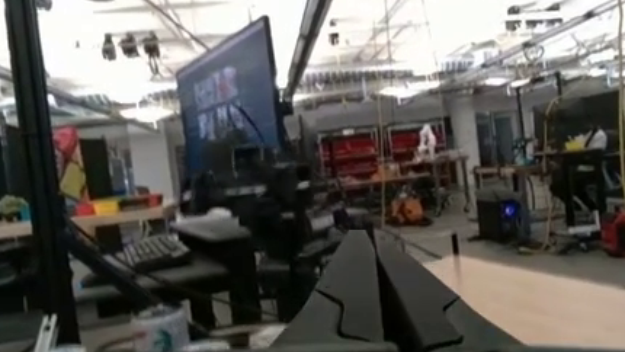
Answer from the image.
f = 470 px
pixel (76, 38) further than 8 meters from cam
nope
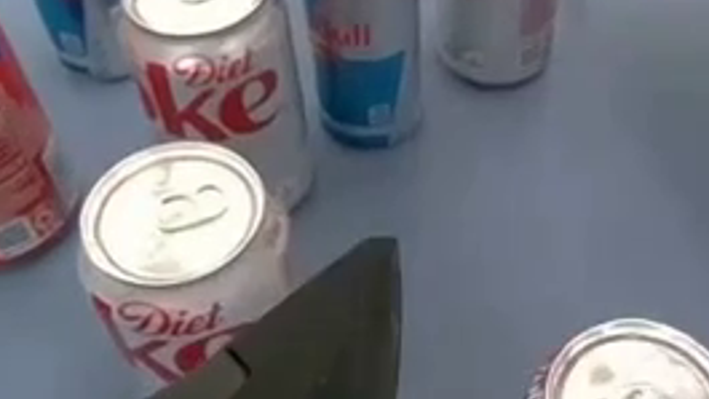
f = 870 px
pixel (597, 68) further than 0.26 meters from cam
yep
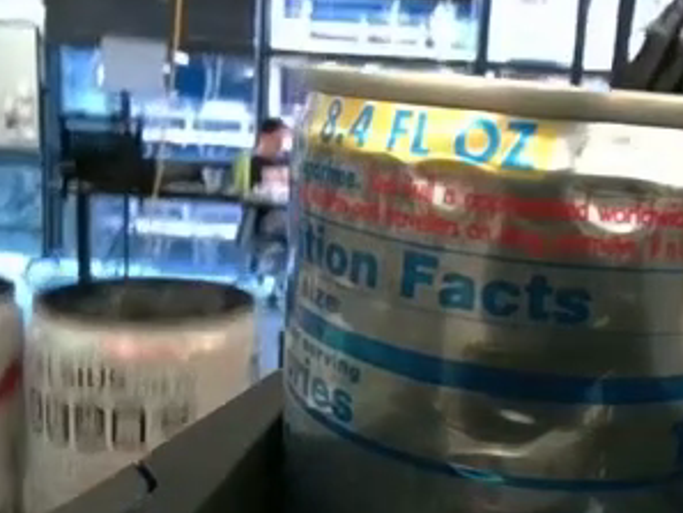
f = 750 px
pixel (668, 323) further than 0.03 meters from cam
yep
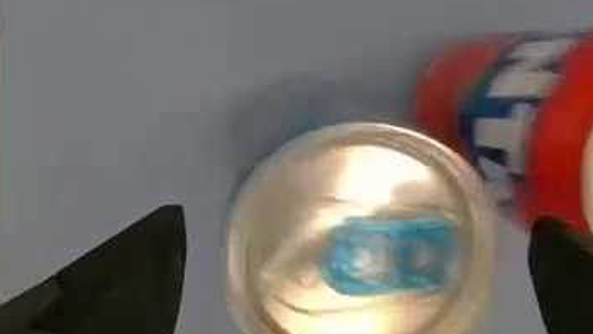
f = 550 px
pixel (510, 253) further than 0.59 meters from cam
nope
